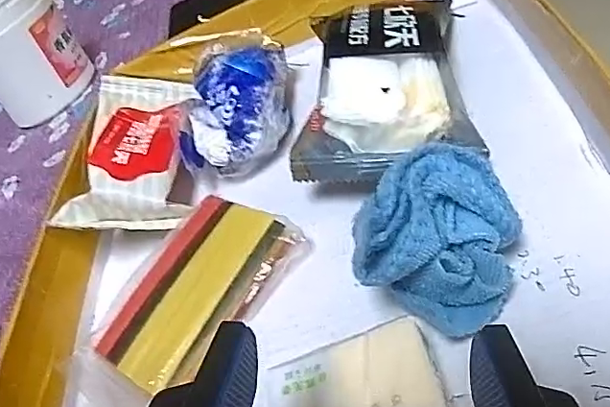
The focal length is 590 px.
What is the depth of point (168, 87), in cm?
32.7
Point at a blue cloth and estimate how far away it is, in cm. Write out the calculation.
Position in the image: (438, 220)
Opposite edges: (403, 304), (489, 163)
Size in the image = sqrt((489 - 403)**2 + (304 - 163)**2) = 165 px
Actual size ~ 4.9 cm
Depth = focal length * actual size / size in the image = 590 * 4.9 / 165 = 17.5 cm
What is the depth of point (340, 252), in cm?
22.0
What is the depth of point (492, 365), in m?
0.104
